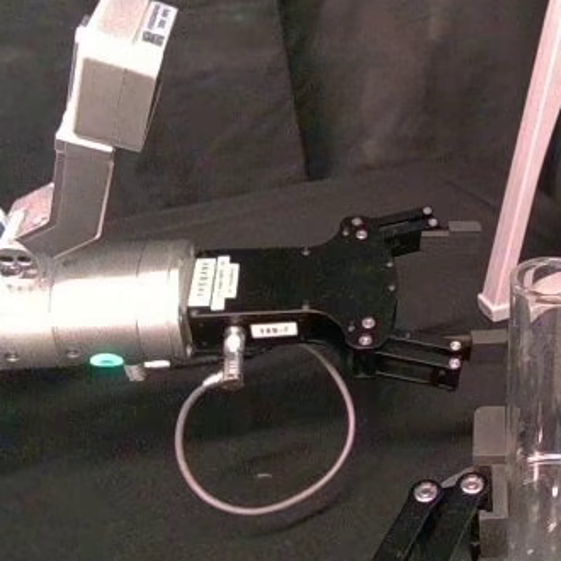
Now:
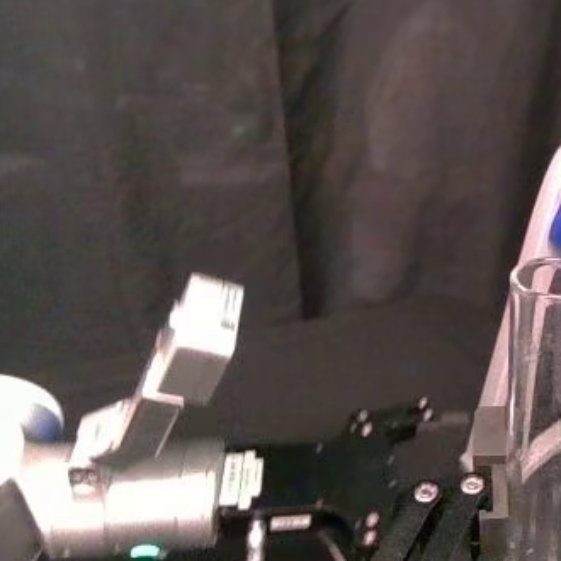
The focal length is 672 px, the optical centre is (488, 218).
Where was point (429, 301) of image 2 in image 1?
[443, 161]
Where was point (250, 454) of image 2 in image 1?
[225, 258]
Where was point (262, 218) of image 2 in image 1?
[254, 66]
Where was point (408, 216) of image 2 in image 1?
[416, 67]
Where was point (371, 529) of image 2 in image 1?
[367, 331]
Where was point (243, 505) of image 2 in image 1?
[217, 307]
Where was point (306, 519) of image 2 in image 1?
[292, 327]
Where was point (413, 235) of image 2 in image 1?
[423, 88]
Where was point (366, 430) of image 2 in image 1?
[361, 236]
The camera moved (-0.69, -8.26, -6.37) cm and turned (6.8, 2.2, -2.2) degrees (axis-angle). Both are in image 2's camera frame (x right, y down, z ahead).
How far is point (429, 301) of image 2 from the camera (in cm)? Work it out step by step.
Same point in image 1: (443, 161)
Lens distortion: small
With the camera's turn undone = (443, 161) rotated by (-6.8, -2.2, 2.2) degrees = (418, 239)
Parallax in y = 239 − 301 = -62 px
Pixels from centre = 239 − 218 = 21 px
Depth = (focal length × move down − pixels from centre × move ahead) ÷ parallax = (672 × (-8.26) − 21 × (-6.37)) ÷ (-62) = (-5550.72 − (-133.77)) ÷ (-62) = -5416.95 ÷ (-62) = 87.4 cm
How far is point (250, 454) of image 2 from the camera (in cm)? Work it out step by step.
Same point in image 1: (225, 258)
Lens distortion: small
With the camera's turn undone = (225, 258) rotated by (-6.8, -2.2, 2.2) degrees = (188, 329)
Parallax in y = 329 − 454 = -125 px
Pixels from centre = 329 − 218 = 111 px
Depth = (focal length × move down − pixels from centre × move ahead) ÷ parallax = (672 × (-8.26) − 111 × (-6.37)) ÷ (-125) = (-5550.72 − (-707.07)) ÷ (-125) = -4843.65 ÷ (-125) = 38.7 cm
